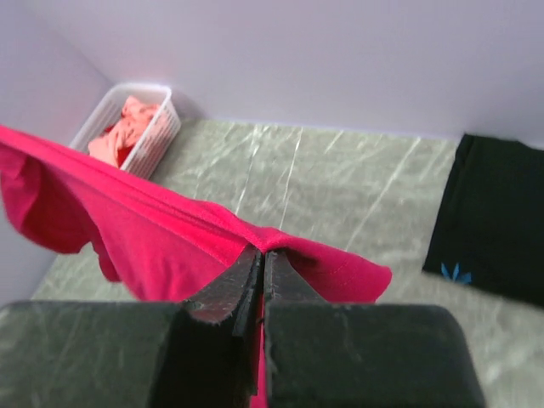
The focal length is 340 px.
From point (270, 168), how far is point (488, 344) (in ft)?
1.567

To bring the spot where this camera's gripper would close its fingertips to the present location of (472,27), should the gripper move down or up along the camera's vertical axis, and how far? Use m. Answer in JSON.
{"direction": "up", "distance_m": 0.230}

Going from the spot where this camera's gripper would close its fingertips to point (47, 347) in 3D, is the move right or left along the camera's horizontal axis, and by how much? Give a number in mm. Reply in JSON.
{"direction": "left", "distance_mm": 16}

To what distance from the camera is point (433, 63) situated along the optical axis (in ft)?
1.525

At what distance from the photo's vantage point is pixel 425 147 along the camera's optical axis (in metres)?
0.591

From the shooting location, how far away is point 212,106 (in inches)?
32.27

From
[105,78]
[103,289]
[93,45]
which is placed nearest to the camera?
[103,289]

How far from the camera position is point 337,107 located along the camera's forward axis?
632mm

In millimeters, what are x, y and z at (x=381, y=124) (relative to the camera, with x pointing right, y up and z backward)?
(193, 146, -625)

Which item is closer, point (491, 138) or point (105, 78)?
point (491, 138)

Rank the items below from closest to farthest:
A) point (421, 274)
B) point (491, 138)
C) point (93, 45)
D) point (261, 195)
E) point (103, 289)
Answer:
point (421, 274), point (491, 138), point (261, 195), point (103, 289), point (93, 45)

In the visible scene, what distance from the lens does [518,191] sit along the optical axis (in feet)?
1.584

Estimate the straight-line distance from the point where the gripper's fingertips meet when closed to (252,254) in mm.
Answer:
31

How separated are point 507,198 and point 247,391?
0.537 m

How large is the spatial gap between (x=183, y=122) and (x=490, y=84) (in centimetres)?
71.5

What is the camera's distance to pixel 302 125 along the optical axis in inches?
28.87

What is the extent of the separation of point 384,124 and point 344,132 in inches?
3.33

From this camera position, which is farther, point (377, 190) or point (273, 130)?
point (273, 130)

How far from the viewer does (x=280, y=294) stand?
0.273ft

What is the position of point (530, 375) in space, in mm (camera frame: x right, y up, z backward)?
(306, -210, -401)

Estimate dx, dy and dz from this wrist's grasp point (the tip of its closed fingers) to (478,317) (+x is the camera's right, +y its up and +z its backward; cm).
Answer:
(27.7, -13.8, -29.7)

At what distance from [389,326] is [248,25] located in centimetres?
59.5

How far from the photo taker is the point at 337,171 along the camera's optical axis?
2.103ft

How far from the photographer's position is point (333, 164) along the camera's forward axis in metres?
0.652

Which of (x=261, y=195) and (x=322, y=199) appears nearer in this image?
(x=322, y=199)

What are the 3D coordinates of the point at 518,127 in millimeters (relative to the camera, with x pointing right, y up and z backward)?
(366, 113, -504)

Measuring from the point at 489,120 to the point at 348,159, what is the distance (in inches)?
9.30
